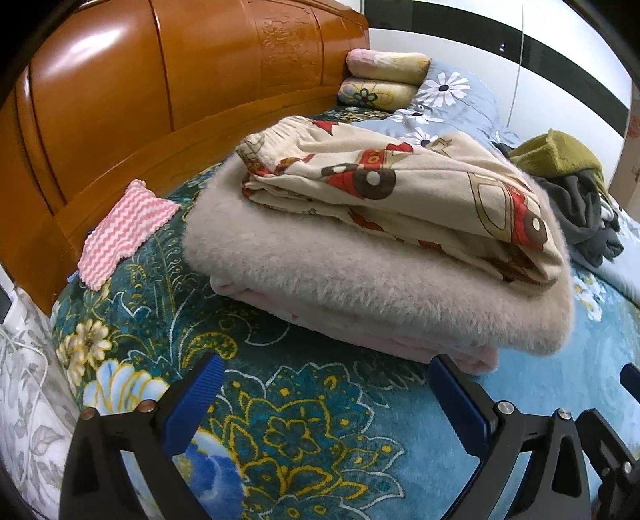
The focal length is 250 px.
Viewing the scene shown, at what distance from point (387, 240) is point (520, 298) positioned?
0.094 m

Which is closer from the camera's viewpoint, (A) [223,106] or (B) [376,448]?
(B) [376,448]

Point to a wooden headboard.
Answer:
(159, 80)

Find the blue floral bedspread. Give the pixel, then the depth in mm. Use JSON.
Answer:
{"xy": [305, 424], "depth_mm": 159}

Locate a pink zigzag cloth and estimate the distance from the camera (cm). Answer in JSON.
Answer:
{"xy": [123, 231], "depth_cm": 28.6}

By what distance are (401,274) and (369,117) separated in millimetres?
872

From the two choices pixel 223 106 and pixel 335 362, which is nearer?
pixel 335 362

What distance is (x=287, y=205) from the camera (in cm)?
15.9

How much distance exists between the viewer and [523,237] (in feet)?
0.326

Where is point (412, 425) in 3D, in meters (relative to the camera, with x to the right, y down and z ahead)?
(0.070, 0.113, 0.157)

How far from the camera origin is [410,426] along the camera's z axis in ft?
0.516

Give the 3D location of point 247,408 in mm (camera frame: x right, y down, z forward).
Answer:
(-58, 100, 166)

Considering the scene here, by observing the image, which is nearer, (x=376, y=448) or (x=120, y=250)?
(x=376, y=448)

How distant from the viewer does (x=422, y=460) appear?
0.137 metres

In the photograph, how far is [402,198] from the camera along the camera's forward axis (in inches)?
4.79

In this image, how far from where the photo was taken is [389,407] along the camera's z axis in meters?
0.168

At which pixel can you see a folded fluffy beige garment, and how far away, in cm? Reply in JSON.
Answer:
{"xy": [359, 281], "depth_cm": 13.4}

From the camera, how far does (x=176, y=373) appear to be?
0.590ft

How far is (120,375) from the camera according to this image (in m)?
0.167

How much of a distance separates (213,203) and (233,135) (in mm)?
487

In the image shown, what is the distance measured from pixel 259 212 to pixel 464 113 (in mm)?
812
